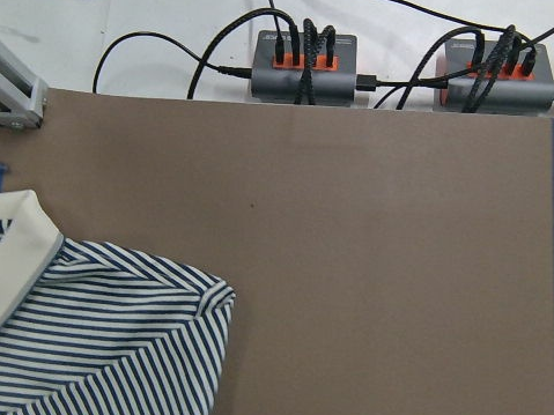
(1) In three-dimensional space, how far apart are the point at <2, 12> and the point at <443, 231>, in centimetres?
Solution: 48.3cm.
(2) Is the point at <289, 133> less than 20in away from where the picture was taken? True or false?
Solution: True.
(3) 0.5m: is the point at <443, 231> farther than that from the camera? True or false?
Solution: False.
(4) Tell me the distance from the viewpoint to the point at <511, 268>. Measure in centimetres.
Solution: 35.9cm.
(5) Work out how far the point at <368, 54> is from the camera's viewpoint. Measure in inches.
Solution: 20.1in.
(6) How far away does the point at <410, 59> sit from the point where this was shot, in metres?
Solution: 0.507m.
